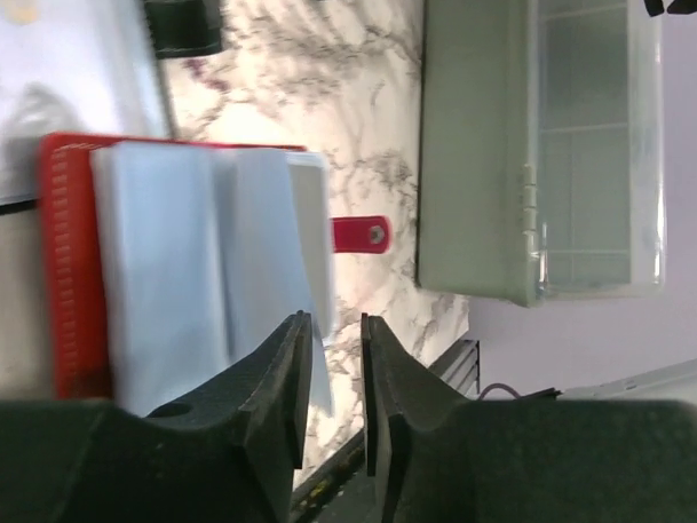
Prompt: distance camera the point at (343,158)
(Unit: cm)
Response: 30.6 centimeters

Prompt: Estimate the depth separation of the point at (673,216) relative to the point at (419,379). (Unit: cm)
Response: 53.9 centimeters

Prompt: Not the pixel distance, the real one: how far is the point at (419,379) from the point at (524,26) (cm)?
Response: 42.6 centimeters

